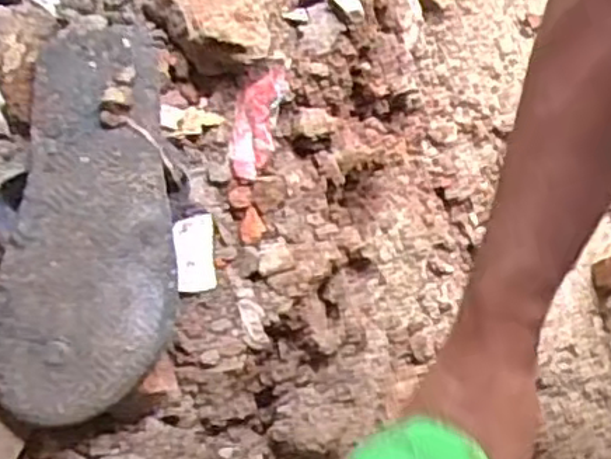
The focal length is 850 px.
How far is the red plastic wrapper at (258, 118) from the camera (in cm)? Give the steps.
Edges: (271, 67), (243, 182)
Physical span ≈ 8.4 cm
Span in pixels = √((271 - 243)² + (182 - 67)²) = 118 px
Distance from the camera = focal length × physical span / span in pixels = 850 × 8.4 / 118 = 60.5 cm
